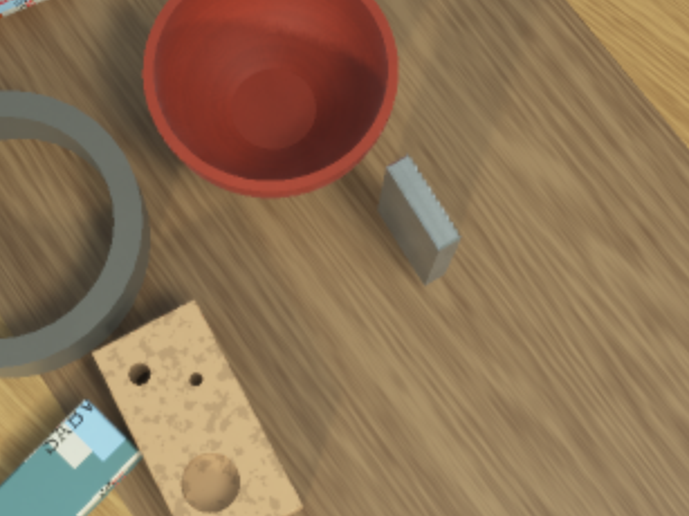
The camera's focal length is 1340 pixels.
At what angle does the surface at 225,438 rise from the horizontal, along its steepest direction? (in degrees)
0
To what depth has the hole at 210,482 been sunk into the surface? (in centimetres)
0.7
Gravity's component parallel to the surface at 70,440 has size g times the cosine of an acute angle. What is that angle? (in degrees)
90
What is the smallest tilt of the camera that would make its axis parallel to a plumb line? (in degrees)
13
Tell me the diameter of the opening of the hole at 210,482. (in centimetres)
1.9
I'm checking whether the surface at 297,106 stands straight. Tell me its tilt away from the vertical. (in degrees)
90
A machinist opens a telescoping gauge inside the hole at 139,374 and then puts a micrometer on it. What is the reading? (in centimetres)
0.7
